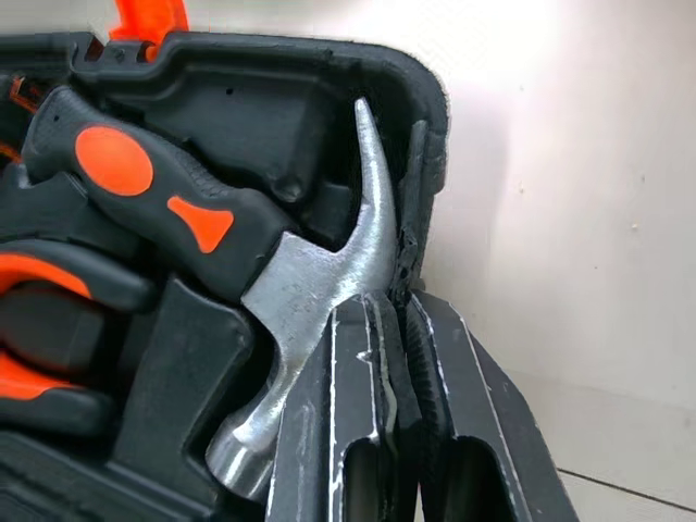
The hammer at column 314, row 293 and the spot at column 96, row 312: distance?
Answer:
Close to 78 millimeters.
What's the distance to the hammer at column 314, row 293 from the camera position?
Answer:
102 millimeters or so.
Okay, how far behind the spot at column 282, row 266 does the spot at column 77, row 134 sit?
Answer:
It's 31 millimeters deeper.
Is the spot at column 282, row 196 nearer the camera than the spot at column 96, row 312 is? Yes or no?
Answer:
yes
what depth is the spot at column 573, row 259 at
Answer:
Its depth is about 140 millimeters.
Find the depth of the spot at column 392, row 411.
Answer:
62 millimeters.
